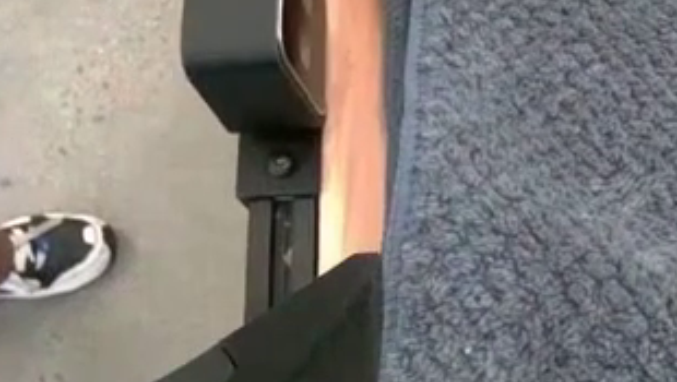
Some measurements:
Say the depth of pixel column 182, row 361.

100.1 centimeters

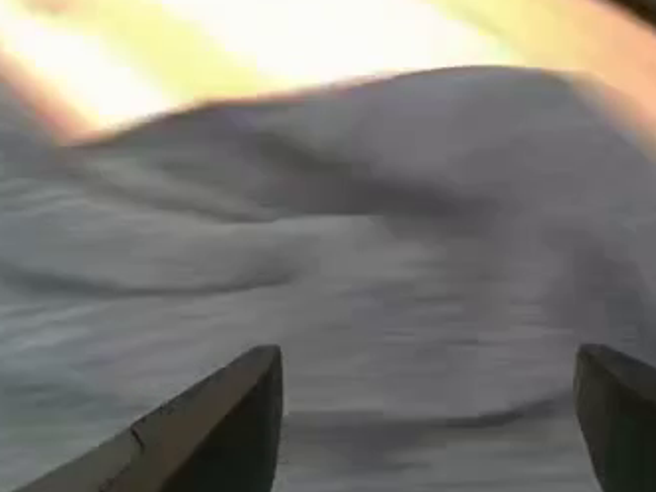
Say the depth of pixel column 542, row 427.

20.3 centimeters

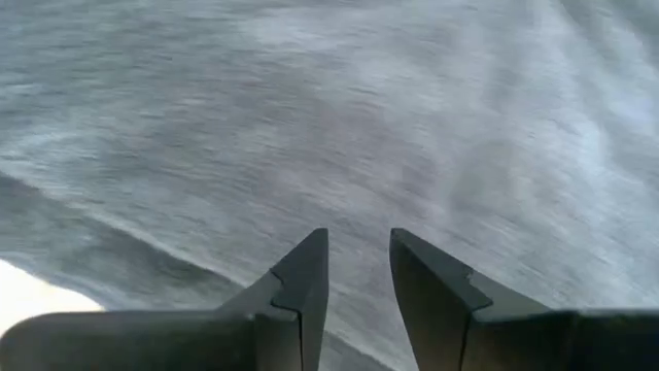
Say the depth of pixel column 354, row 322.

17.6 centimeters

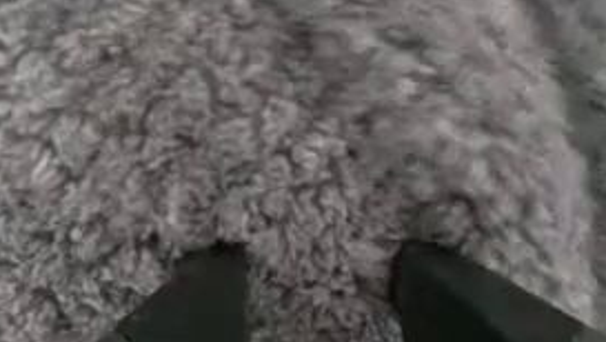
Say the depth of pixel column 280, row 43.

10.2 centimeters

